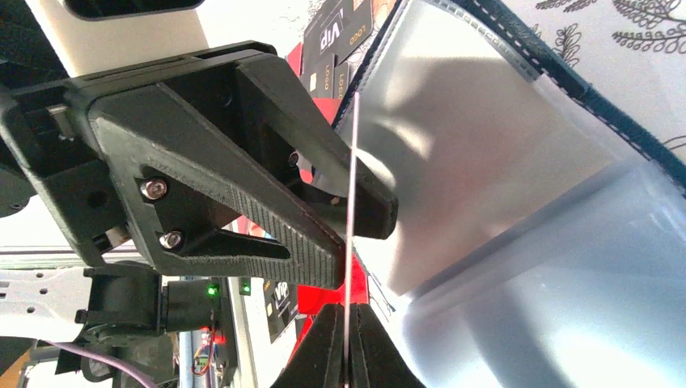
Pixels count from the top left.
Query: How far does the camera sit from the point at (152,200)?
Result: 0.109m.
Query: Say the depth of the point at (300,122).
Result: 0.115m.
Query: What distance separates the point at (192,132) from the camera?
Result: 0.096m.
Query: Give me the depth of the point at (395,249).
Result: 0.150m.
